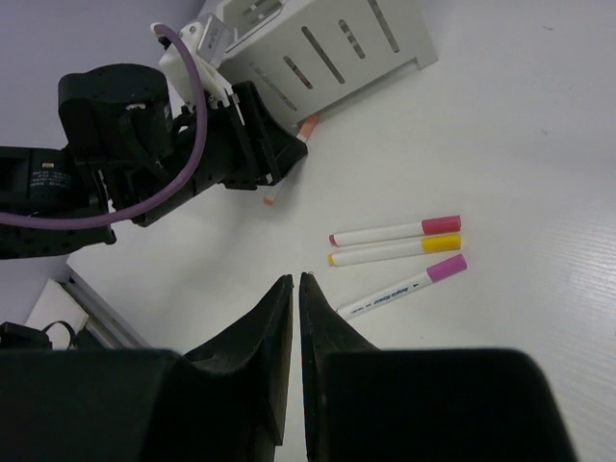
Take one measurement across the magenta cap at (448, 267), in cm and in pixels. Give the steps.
Physical span ≈ 2.9 cm
Opposite edges: (430, 276), (465, 260)
Apparent span = √((465 - 430)² + (276 - 260)²) = 38 px
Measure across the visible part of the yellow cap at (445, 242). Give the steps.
Physical span ≈ 2.9 cm
Opposite edges: (423, 246), (460, 241)
Apparent span = √((460 - 423)² + (246 - 241)²) = 37 px
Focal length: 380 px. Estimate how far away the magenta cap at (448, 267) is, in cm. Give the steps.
Distance = focal length · physical span / apparent span = 380 · 2.9 / 38 = 29.0 cm
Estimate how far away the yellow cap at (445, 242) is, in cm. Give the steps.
Distance = focal length · physical span / apparent span = 380 · 2.9 / 37 = 29.8 cm
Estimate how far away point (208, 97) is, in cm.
33.1
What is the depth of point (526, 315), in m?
0.264
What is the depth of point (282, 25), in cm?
33.6
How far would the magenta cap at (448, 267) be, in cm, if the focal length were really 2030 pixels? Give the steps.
Distance = focal length · physical span / apparent span = 2030 · 2.9 / 38 = 154.9 cm
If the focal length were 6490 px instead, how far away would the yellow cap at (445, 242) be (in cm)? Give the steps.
Distance = focal length · physical span / apparent span = 6490 · 2.9 / 37 = 508.7 cm
